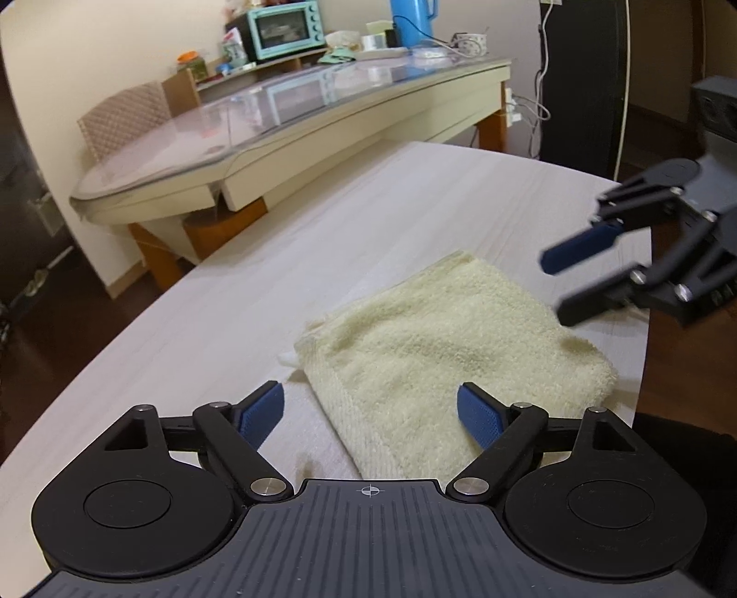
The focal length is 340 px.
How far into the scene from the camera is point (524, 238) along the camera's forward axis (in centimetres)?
27.1

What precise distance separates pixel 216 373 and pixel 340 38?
1.221 metres

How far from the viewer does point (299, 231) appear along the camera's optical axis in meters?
0.335

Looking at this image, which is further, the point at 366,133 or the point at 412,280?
the point at 366,133

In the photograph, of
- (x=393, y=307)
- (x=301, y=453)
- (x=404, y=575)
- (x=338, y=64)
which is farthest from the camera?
(x=338, y=64)

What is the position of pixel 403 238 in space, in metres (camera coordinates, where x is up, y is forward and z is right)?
(0.055, 0.296, 0.029)

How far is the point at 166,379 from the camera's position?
0.729 ft

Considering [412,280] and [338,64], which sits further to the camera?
[338,64]

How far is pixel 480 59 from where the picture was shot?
670mm

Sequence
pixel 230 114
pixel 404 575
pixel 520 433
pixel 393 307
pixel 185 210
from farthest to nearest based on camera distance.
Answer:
pixel 230 114 > pixel 185 210 > pixel 393 307 > pixel 520 433 > pixel 404 575

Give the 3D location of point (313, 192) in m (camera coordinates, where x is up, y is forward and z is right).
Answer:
(0.132, 0.396, -0.067)

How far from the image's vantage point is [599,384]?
14.3 cm

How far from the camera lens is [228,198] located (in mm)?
326

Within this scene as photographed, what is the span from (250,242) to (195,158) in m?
0.116

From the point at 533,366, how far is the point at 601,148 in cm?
105.8

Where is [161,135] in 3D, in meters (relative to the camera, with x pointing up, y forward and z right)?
(0.352, 0.568, -0.439)

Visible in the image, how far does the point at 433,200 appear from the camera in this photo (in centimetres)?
33.7

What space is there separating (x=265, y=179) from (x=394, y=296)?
0.226 metres

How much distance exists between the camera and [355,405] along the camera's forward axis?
170 mm

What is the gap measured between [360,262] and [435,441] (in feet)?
0.551

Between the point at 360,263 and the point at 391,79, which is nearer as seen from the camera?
the point at 360,263

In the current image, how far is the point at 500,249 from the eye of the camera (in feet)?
0.873

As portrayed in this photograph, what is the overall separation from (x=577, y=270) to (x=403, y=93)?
1.288 ft
